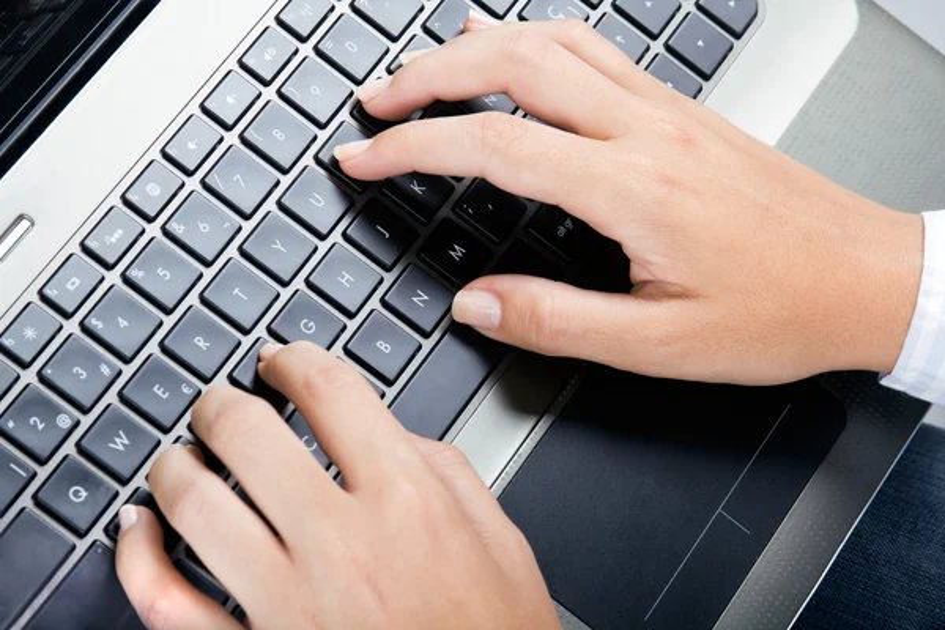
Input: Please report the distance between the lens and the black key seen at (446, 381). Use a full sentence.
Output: The distance from the camera to the black key seen at (446, 381) is 419 mm.
